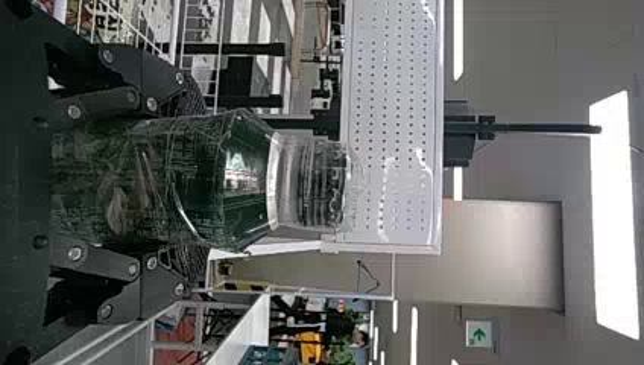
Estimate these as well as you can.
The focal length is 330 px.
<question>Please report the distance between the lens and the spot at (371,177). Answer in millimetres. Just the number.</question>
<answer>586</answer>
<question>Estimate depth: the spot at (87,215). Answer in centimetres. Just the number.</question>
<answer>12.5</answer>
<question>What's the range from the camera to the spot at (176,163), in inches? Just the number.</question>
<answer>4.5</answer>
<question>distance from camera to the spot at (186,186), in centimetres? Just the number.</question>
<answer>11.5</answer>
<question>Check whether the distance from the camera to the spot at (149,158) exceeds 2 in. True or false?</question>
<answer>true</answer>
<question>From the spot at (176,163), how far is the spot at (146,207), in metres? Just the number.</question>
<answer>0.021</answer>
